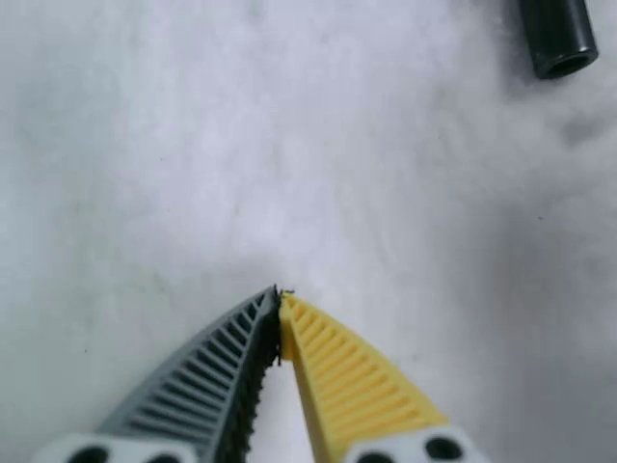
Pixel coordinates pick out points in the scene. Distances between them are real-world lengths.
Let me check the distance from the point at (337, 272) to the point at (303, 335). -> 3.3 cm
In the actual world, the point at (29, 119) is how far from the point at (362, 250)? -> 12.0 cm
Can you measure the point at (386, 80) to the point at (295, 219)? -> 5.5 cm
Where along the depth axis is the point at (303, 335), counting from the camera? -> 10.9 cm
How far away from the viewer does the point at (295, 219) sit? -> 14.0 cm
